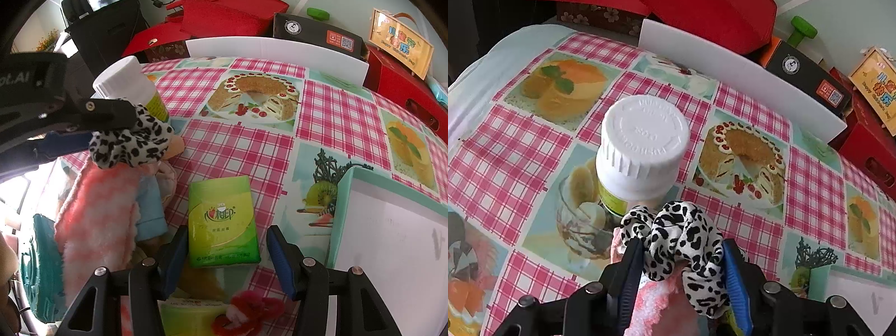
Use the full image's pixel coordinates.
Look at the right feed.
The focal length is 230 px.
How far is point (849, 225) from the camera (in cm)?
27.2
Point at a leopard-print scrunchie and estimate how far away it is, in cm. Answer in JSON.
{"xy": [681, 247], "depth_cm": 10.7}
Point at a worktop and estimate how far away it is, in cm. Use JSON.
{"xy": [493, 160], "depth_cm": 17.4}
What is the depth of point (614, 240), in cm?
17.2
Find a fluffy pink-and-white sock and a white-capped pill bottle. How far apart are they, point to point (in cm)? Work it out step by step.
Fluffy pink-and-white sock: pixel (650, 333), depth ≈ 10.5 cm
White-capped pill bottle: pixel (639, 153), depth ≈ 11.4 cm
Gap in the image plane ≈ 9.6 cm
Depth gap = 11.4 - 10.5 = 0.9 cm
Total distance = √(gap in the image plane² + depth gap²) = √(9.6² + 0.9²) = 9.6 cm
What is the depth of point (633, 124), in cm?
12.0
